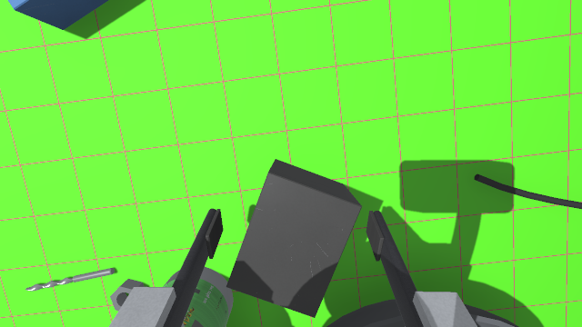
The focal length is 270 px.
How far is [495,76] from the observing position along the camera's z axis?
180 mm

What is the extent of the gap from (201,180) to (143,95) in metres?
0.069

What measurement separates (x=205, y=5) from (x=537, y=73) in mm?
223

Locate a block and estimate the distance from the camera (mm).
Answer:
(295, 239), 141 mm

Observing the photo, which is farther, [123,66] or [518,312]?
[518,312]

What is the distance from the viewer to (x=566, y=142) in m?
0.186

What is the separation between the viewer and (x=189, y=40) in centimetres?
17.9

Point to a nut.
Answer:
(121, 295)

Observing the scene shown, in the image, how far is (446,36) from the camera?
0.581ft

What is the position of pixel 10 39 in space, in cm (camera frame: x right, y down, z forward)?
(-18.6, -8.2, 18.1)

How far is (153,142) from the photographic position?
0.189m

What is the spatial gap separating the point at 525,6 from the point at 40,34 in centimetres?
31.6

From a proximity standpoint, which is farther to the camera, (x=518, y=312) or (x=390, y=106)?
(x=518, y=312)

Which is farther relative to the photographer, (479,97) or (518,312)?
(518,312)

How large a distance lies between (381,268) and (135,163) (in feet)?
0.634

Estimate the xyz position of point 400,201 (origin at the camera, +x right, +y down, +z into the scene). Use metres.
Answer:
(0.078, 0.027, 0.193)

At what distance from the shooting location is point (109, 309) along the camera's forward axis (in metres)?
0.208

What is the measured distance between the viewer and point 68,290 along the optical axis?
0.206m

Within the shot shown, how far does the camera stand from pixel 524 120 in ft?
0.604
